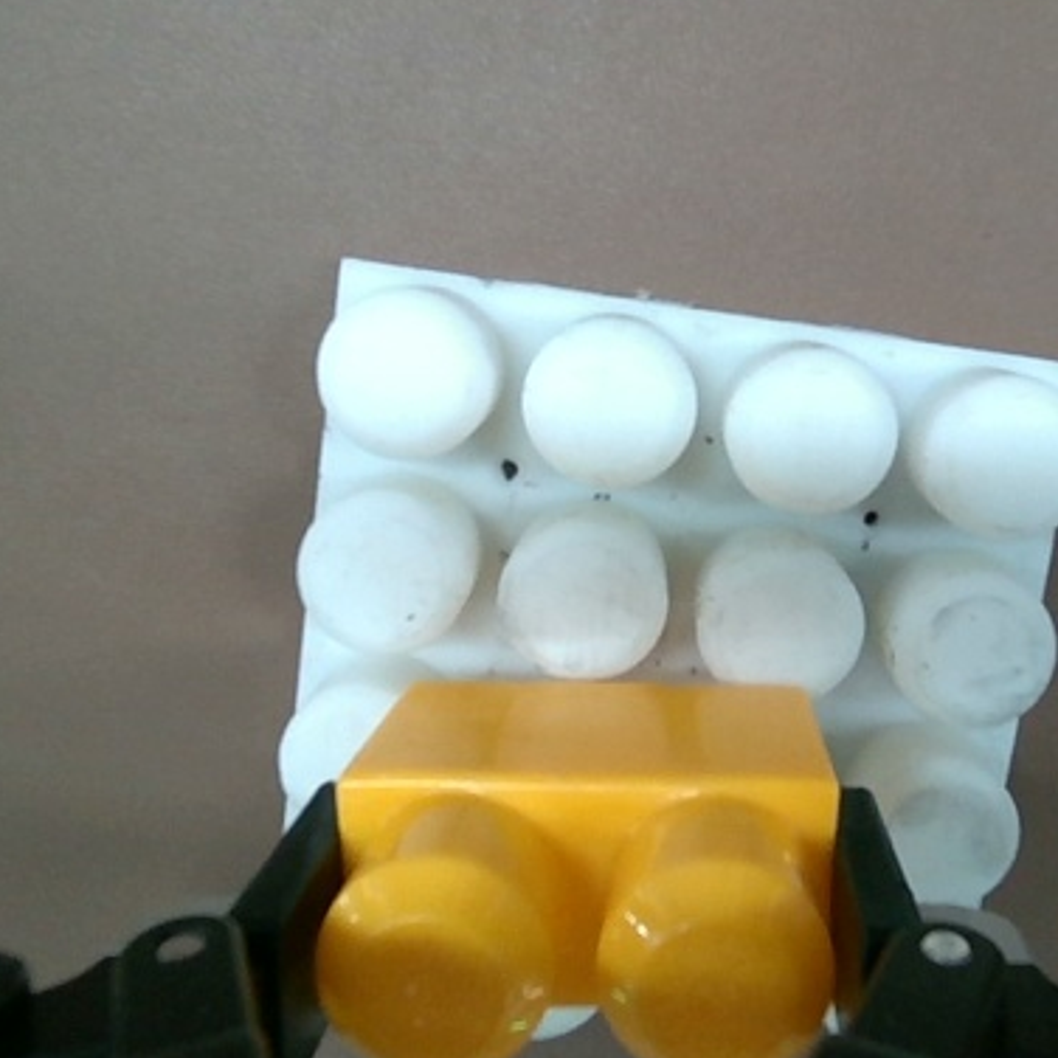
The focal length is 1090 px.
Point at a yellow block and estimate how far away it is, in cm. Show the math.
Pixel: (564, 845)
Endpoints: (351, 878), (829, 883)
Span in pixels = sqrt((829 - 351)^2 + (883 - 878)^2) = 478 px
Physical span: about 5.7 cm
Distance from the camera = focal length * physical span / span in pixels = 1090 * 5.7 / 478 = 13.0 cm
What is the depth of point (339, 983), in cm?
11.8
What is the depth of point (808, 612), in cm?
17.2
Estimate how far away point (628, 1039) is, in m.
0.123
